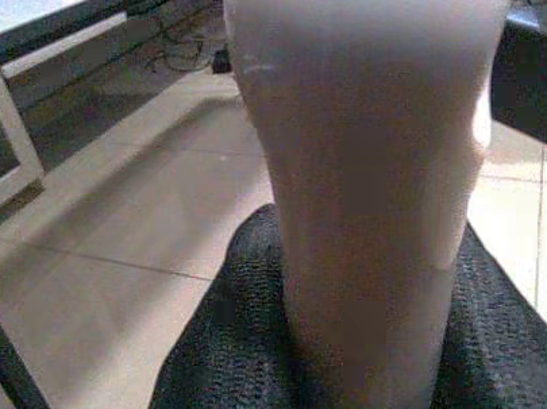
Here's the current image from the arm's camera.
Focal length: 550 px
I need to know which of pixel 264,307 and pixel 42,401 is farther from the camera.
Pixel 42,401 is more distant.
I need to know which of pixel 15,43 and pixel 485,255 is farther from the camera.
Pixel 15,43 is more distant.
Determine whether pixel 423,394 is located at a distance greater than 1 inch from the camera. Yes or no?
yes
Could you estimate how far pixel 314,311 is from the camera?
Depth: 2.3 inches.
